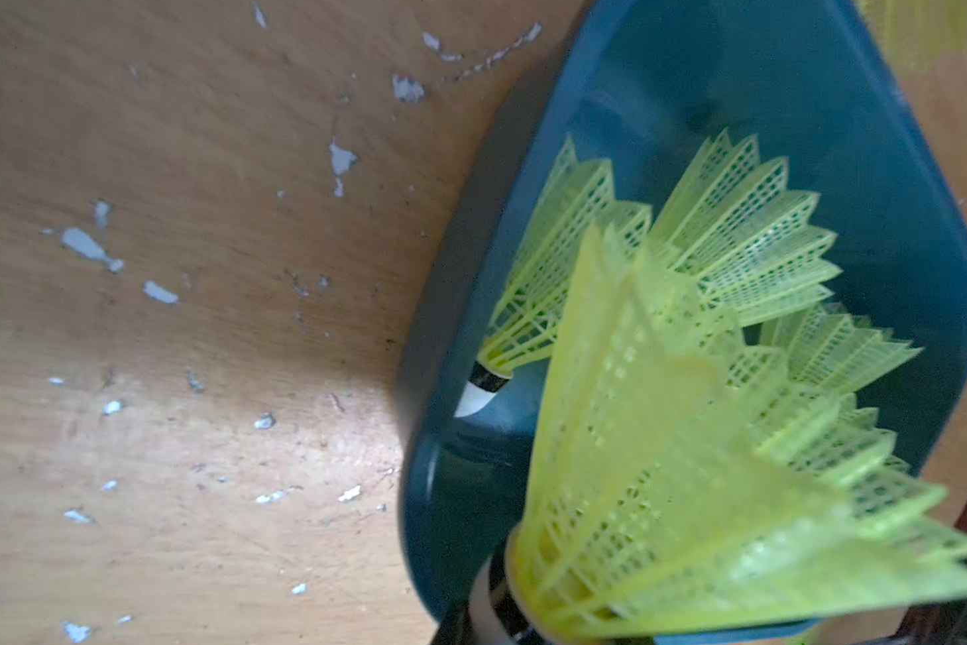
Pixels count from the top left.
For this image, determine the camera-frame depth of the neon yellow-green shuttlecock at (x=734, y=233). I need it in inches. about 5.9 in
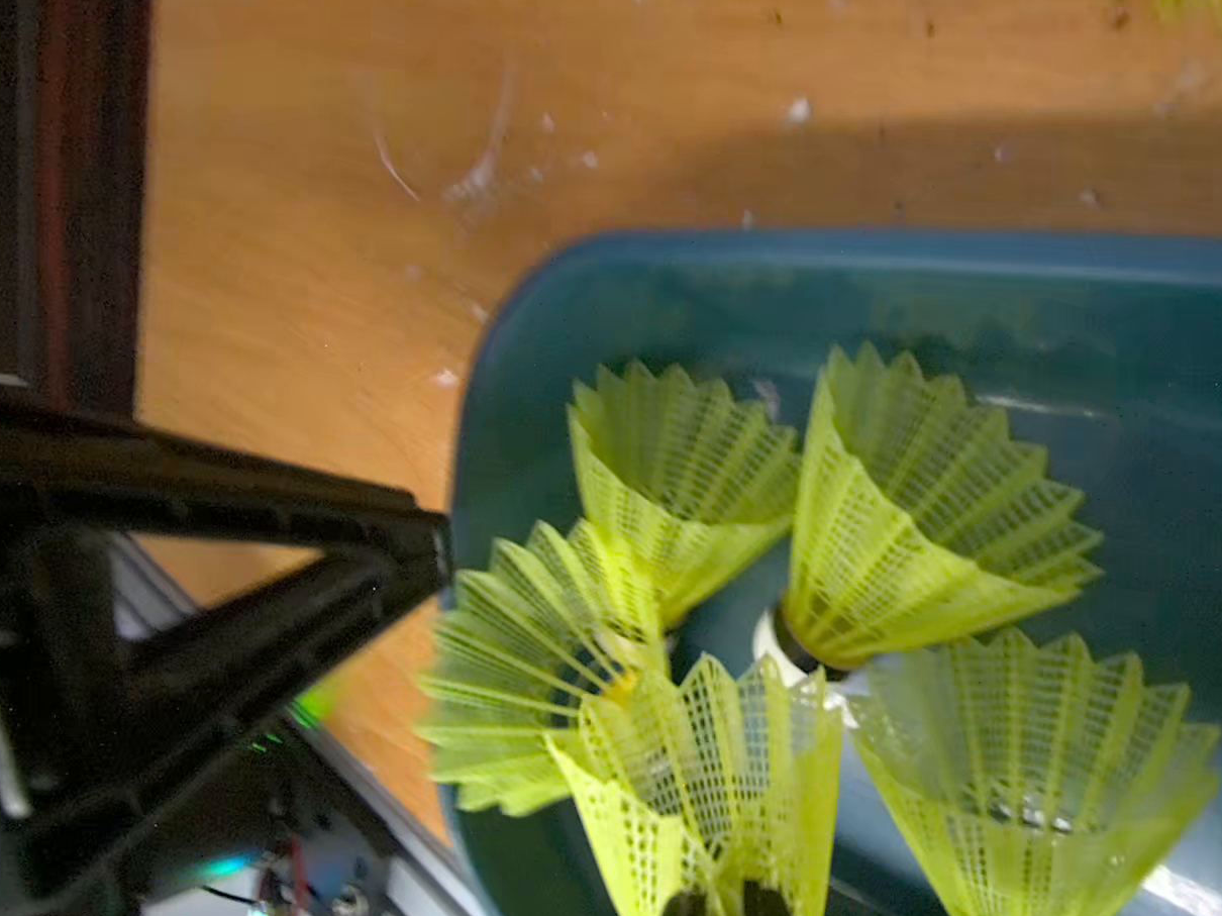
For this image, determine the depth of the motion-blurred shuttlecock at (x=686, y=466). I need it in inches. about 6.6 in
